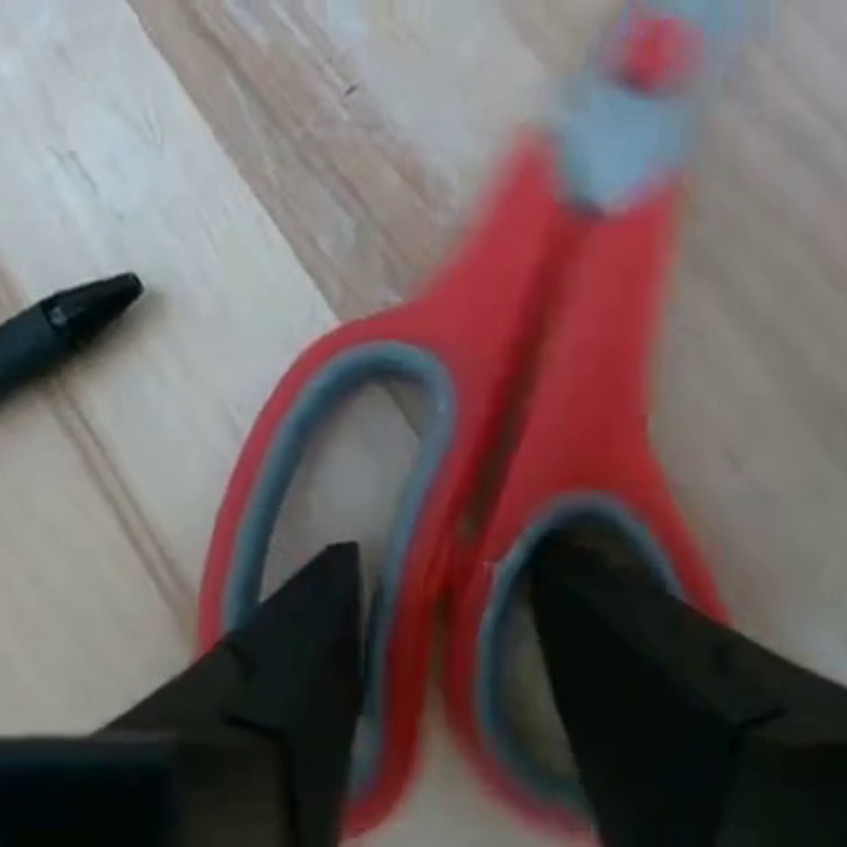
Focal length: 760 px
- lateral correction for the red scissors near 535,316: Right 0.010 meters
